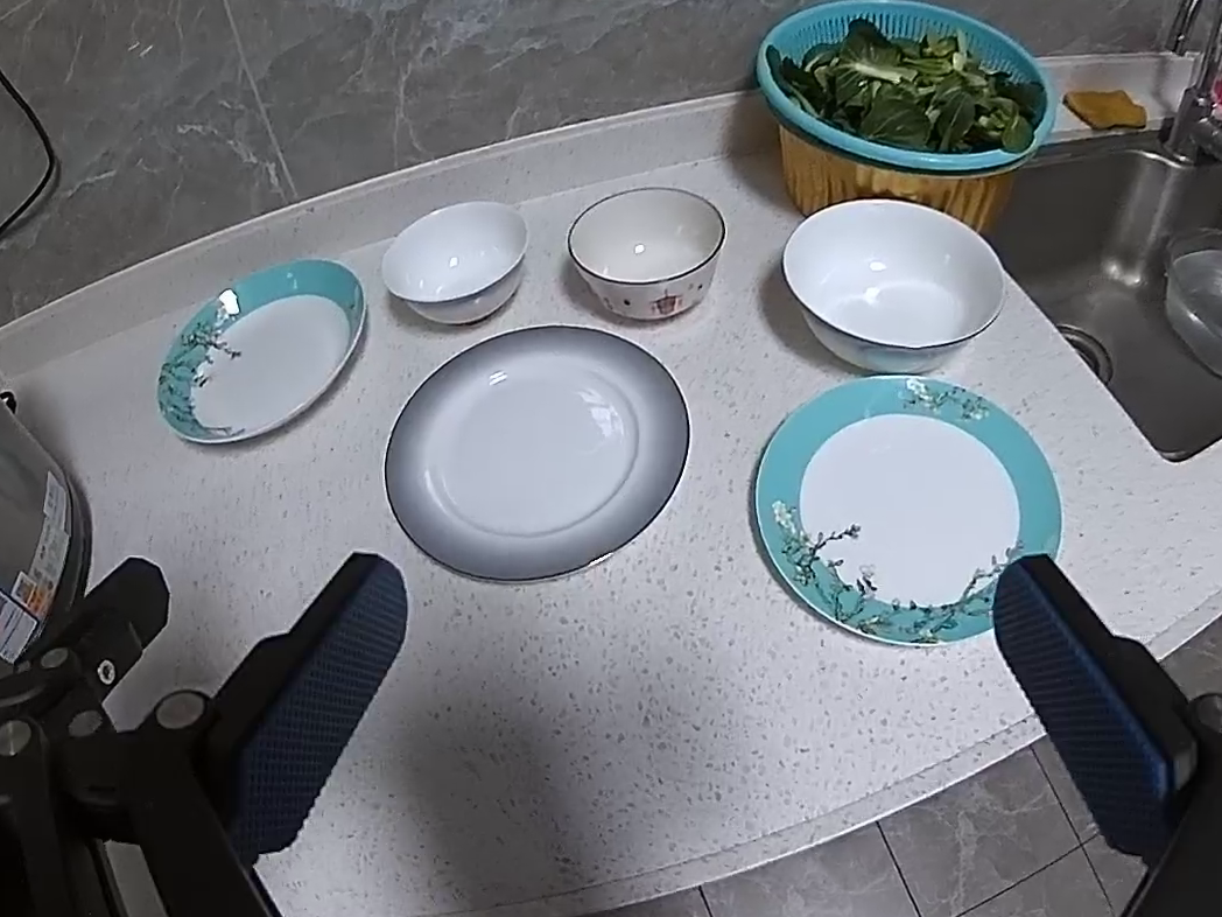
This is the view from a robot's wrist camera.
closer: the larger white bowl at [891, 280] or the grey-rimmed plate: grey-rimmed plate
the small white bowl at [454, 260] depth from viewpoint (centimeters): 57.6
the grey-rimmed plate est. width (centimeters): 21.0
